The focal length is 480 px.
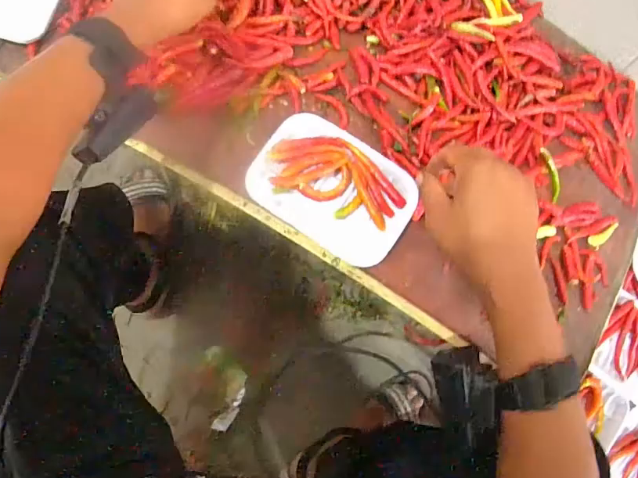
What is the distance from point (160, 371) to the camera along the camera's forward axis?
2.105 ft

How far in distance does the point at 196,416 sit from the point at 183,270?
21.2 cm

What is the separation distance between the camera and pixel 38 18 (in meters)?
0.423

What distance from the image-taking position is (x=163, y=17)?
306mm

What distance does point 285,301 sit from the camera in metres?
0.675

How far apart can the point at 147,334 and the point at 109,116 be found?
425mm

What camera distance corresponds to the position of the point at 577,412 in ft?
0.873

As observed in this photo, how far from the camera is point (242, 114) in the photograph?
42.9cm

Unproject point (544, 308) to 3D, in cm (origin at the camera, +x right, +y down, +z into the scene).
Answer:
(14.7, 3.9, 28.5)

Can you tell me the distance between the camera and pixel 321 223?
0.416 metres

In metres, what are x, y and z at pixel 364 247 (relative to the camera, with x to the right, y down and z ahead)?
(0.039, 0.007, 0.414)

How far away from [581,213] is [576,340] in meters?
0.124

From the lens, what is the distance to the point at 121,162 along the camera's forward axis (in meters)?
0.703

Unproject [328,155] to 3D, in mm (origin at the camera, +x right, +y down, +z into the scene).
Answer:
(10, -72, 412)

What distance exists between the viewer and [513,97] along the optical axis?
0.444m
